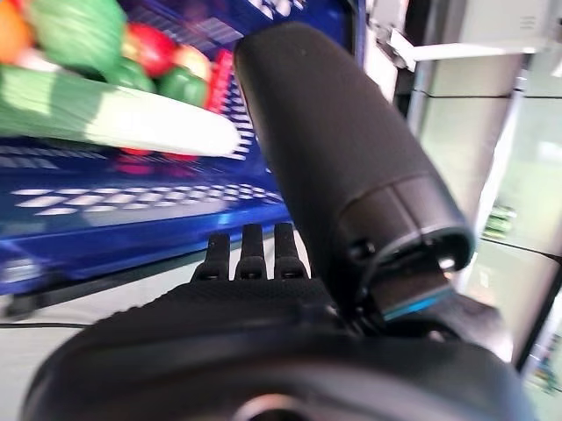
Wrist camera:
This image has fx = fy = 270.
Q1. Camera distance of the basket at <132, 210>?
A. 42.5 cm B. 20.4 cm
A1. B

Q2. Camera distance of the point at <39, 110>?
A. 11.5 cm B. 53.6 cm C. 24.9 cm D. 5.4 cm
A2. C

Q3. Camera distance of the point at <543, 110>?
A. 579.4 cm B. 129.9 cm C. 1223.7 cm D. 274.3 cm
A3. B

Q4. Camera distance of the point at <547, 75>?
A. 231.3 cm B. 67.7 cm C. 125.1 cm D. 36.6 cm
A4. C

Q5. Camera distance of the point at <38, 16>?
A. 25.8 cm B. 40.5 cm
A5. A

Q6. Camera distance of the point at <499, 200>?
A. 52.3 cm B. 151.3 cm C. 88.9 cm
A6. B

